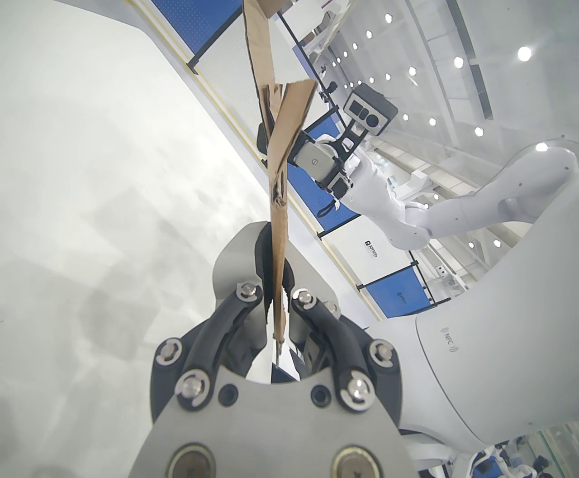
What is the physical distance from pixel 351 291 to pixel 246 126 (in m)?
2.954

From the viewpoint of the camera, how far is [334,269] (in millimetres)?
3396

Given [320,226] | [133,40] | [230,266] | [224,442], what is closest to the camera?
[224,442]

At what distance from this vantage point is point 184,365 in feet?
0.210

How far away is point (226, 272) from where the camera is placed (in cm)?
10.0

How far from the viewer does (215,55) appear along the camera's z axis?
2377 mm

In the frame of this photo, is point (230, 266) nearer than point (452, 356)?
Yes

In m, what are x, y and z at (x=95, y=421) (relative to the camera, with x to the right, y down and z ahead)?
(-0.122, 0.120, 0.132)

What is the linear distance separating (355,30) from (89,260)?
8.028 m

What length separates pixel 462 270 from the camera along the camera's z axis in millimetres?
5133

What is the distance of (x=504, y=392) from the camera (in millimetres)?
240

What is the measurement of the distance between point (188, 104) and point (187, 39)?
2.812 meters

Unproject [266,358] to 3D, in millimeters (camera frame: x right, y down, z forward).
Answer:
(-16, 171, 318)

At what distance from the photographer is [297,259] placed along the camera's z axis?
11.3 cm

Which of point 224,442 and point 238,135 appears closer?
point 224,442

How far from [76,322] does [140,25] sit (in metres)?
3.159

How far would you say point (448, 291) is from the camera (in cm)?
462.2

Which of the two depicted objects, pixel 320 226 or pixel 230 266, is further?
pixel 320 226

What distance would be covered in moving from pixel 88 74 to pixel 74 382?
36.8cm

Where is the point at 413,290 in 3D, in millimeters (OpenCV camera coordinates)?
(2348, 825, 3654)

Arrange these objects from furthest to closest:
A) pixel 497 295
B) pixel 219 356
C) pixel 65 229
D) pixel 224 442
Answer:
1. pixel 497 295
2. pixel 65 229
3. pixel 219 356
4. pixel 224 442

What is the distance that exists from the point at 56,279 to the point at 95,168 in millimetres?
132

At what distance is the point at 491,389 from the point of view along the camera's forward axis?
25.0 cm
